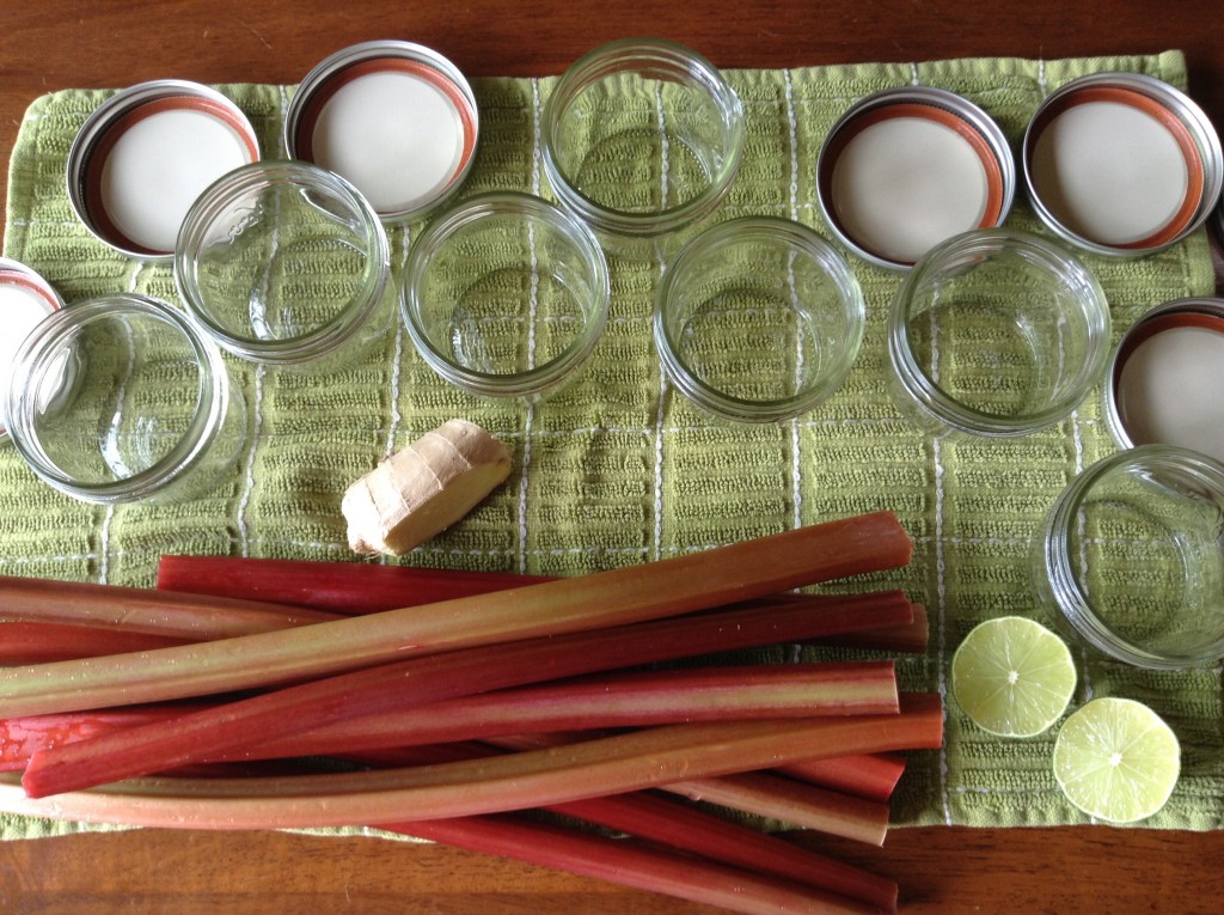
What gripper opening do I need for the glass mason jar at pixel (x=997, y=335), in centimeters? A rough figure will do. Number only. 7
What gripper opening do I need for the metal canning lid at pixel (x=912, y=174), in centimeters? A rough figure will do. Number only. 7
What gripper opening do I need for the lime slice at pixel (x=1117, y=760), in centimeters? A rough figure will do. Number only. 4
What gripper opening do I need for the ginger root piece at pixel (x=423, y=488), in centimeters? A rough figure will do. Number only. 3
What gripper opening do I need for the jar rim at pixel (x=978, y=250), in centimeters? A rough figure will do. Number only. 7
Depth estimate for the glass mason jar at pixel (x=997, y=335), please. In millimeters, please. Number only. 473
